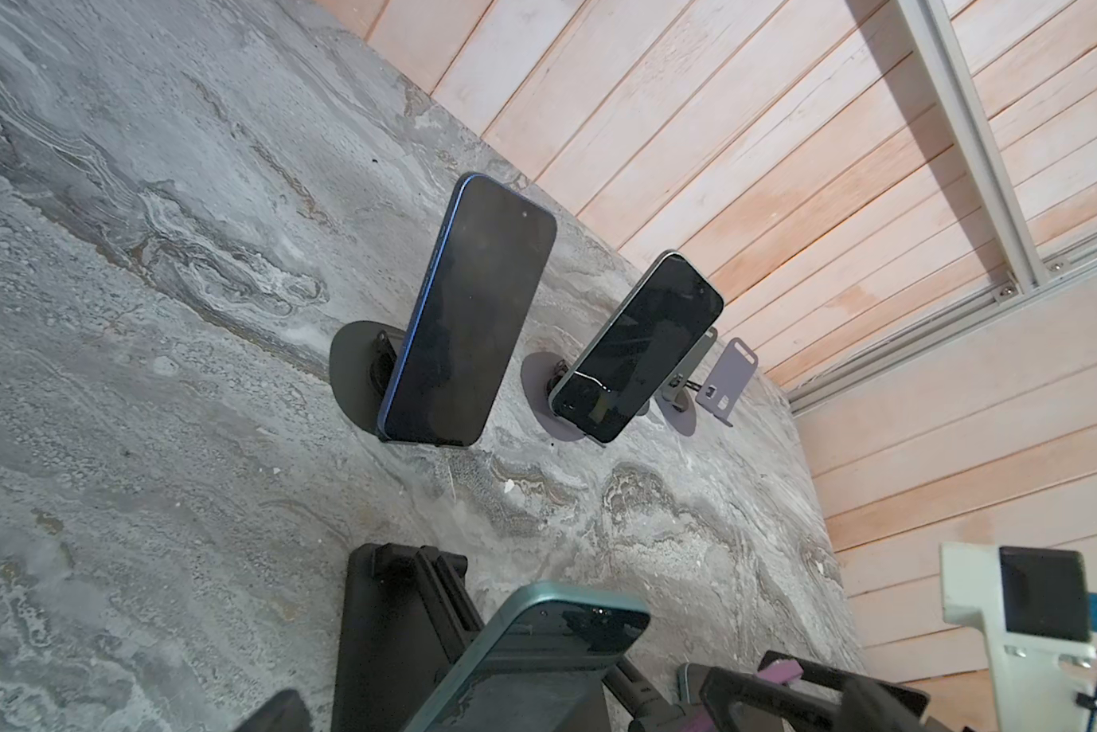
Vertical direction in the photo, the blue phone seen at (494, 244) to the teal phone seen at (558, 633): down.
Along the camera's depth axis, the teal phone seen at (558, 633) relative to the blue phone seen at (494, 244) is closer.
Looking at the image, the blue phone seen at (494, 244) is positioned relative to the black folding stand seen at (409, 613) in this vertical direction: up.
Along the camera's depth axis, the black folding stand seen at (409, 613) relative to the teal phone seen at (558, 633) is farther.
